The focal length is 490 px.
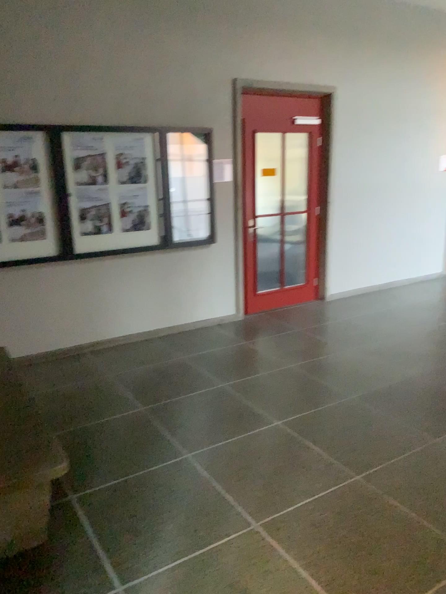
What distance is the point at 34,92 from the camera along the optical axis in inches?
156

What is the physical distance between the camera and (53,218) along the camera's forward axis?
4227 millimetres

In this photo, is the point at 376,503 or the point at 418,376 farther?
the point at 418,376

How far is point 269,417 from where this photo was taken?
3.32 m

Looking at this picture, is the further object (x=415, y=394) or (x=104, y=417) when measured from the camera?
(x=415, y=394)

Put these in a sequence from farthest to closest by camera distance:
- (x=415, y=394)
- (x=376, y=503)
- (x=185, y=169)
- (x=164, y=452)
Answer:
(x=185, y=169) > (x=415, y=394) > (x=164, y=452) > (x=376, y=503)

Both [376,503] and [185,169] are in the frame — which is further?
[185,169]

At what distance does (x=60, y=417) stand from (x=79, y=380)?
64 centimetres

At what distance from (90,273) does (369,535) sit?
3.23 metres

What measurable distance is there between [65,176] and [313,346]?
2676 mm

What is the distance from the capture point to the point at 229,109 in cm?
491

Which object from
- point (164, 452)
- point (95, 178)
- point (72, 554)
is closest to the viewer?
point (72, 554)

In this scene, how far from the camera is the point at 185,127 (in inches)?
186

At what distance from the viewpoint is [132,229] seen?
15.3ft

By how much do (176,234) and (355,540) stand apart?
11.0ft

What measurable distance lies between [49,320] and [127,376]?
0.97 meters

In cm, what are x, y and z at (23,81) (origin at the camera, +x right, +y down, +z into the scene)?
(-157, -165, 390)

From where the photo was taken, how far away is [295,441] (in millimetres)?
3025

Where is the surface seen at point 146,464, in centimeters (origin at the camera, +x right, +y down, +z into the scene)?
(-43, 99, 281)

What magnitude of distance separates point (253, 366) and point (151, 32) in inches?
121

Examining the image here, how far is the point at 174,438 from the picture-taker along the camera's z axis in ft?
10.1

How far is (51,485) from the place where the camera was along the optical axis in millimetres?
2256

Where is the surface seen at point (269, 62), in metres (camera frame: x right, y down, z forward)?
(0.48, -2.29, 4.97)
